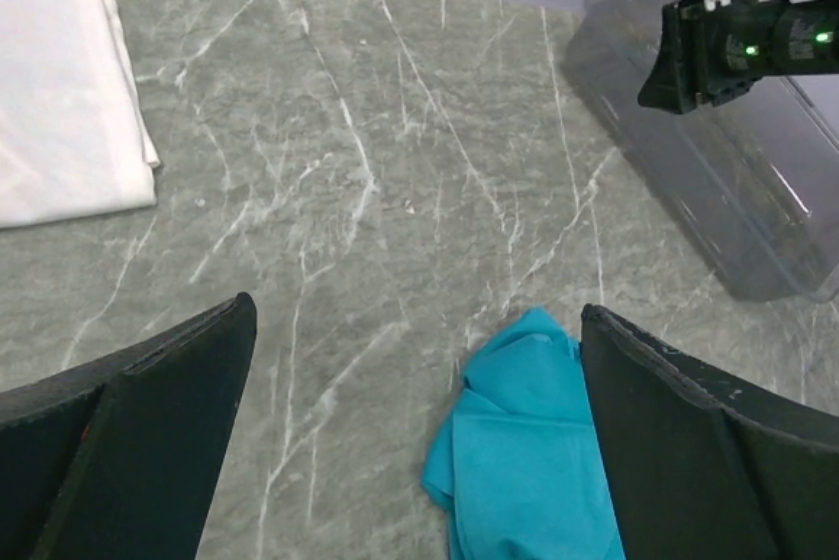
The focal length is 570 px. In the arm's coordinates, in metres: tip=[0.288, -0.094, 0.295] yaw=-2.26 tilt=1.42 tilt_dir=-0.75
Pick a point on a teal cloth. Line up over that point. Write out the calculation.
Teal cloth: at (516, 472)
Going straight down, the gripper lands at: (254, 469)
Offset right in the picture ≈ 0.164 m
Offset up in the picture ≈ 0.003 m
Picture right, in the arm's axes = (cos(yaw), sin(yaw)) = (cos(-2.26), sin(-2.26)) = (-0.636, -0.772)
Picture up, in the arm's axes = (-sin(yaw), cos(yaw)) = (0.772, -0.636)
Move = offset right × picture right + offset up × picture up = 0.164 × (-0.636, -0.772) + 0.003 × (0.772, -0.636) = (-0.102, -0.129) m
Target = tip + move = (0.288, -0.094) + (-0.102, -0.129) = (0.186, -0.223) m
Distance to move = √((-0.102)² + (-0.129)²) = 0.164 m
Lined up before moving (within 0.02 m)? 0.164 ≥ 0.02, so no
